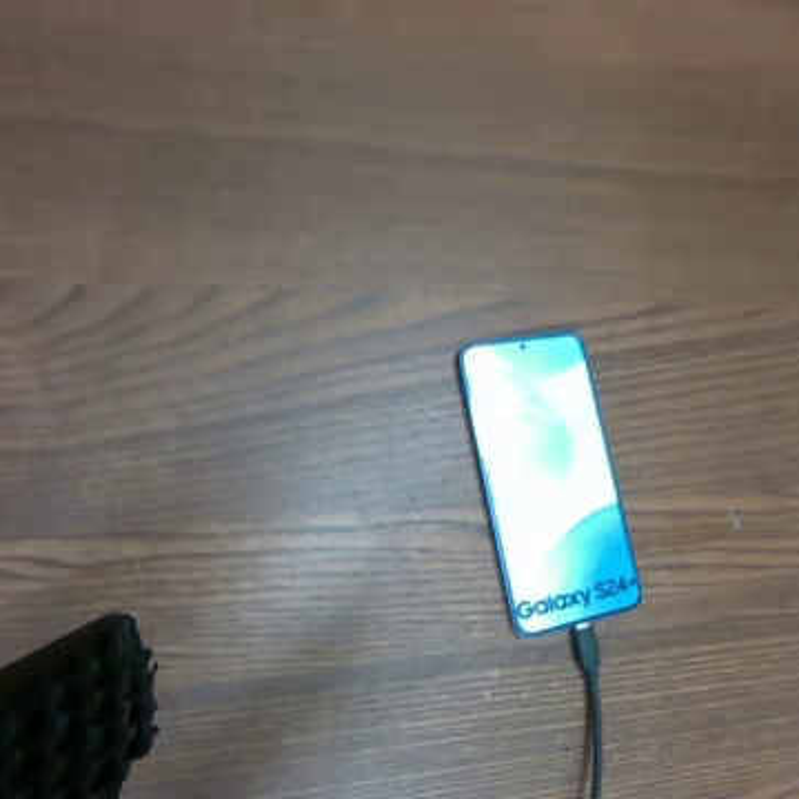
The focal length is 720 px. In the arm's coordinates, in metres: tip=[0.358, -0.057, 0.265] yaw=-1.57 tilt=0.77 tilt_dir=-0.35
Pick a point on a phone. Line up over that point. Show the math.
Phone: pixel (527, 378)
Going straight down, the gripper lands at: (310, 605)
Gap right in the picture: about 0.106 m
Gap up in the picture: about 0.121 m
Picture right, in the arm's axes = (cos(yaw), sin(yaw)) = (cos(-1.57), sin(-1.57)) = (0.001, -1.000)
Picture up, in the arm's axes = (-sin(yaw), cos(yaw)) = (1.000, 0.001)
Move = gap right * picture right + gap up * picture up = 0.106 * (0.001, -1.000) + 0.121 * (1.000, 0.001) = (0.121, -0.106) m
Target = tip + move = (0.358, -0.057) + (0.121, -0.106) = (0.479, -0.163) m
Distance to move = sqrt(0.121^2 + (-0.106)^2) = 0.161 m
Lined up before moving (within 0.02 m)? 0.161 >= 0.02, so no
